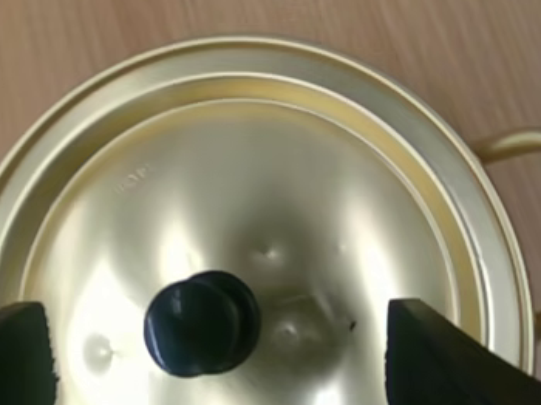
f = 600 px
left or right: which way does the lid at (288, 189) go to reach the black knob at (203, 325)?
left
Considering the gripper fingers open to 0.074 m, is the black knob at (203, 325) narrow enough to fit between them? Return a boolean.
true
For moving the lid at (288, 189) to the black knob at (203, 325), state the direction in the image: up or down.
down
